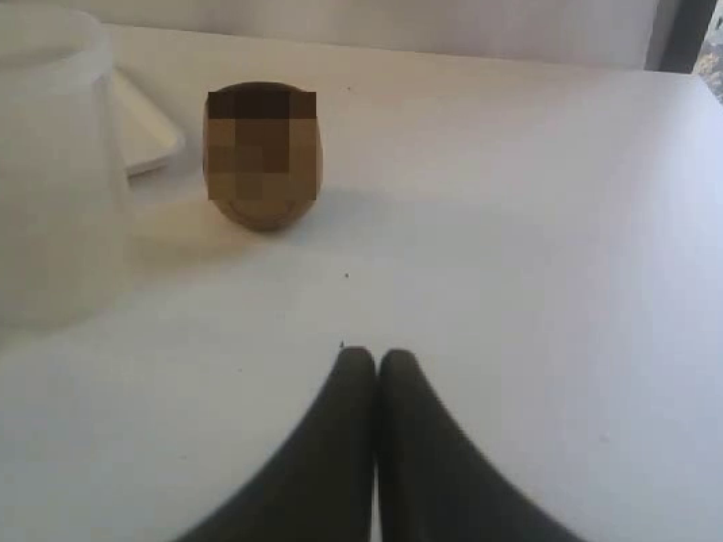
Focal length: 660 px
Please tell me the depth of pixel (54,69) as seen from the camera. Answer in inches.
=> It's roughly 11.4 in from the lens.
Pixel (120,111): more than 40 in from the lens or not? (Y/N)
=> N
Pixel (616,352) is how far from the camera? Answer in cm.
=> 35.4 cm from the camera.
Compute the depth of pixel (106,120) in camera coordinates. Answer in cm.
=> The depth is 33.6 cm.
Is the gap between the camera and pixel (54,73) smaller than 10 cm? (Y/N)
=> N
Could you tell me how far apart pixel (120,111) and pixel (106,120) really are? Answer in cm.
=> About 23.4 cm, straight-line.
